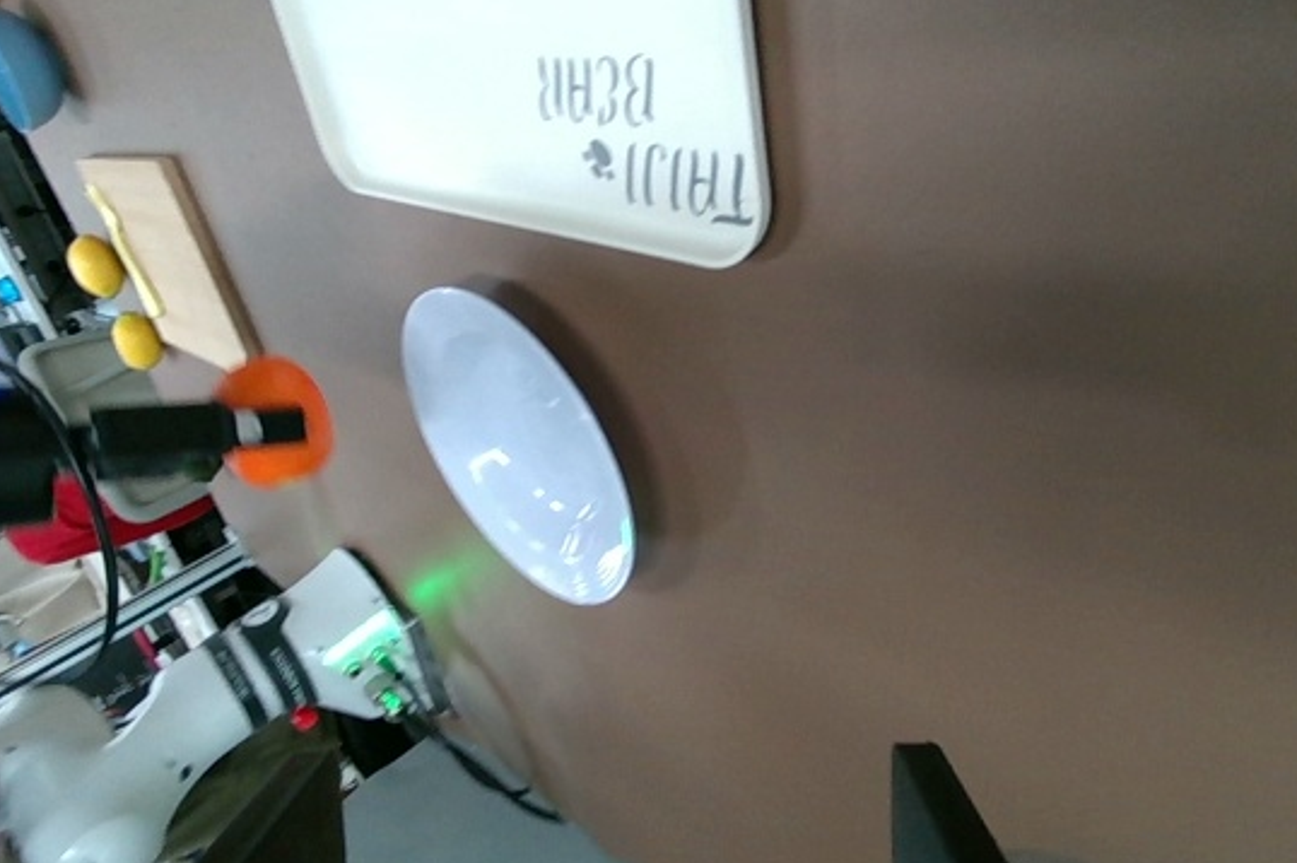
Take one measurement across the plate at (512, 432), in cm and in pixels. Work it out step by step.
Actual size ≈ 21.5 cm
Edge pixels: (420, 299), (617, 594)
Apparent size = √((617 − 420)² + (594 − 299)²) = 355 px
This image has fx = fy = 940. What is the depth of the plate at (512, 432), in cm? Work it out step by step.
Distance = focal length × actual size / apparent size = 940 × 21.5 / 355 = 56.9 cm
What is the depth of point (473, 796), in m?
1.082
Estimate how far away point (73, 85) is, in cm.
103.1
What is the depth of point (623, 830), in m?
0.868
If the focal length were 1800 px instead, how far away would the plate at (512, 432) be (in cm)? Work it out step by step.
Distance = focal length × actual size / apparent size = 1800 × 21.5 / 355 = 109.0 cm
